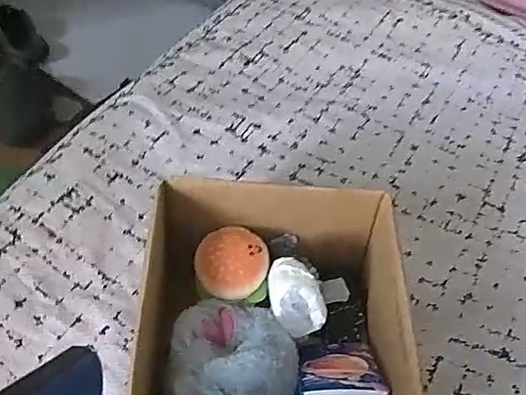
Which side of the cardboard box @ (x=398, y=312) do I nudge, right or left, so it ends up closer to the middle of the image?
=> Right.
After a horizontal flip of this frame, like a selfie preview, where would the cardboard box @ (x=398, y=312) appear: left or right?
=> Left.
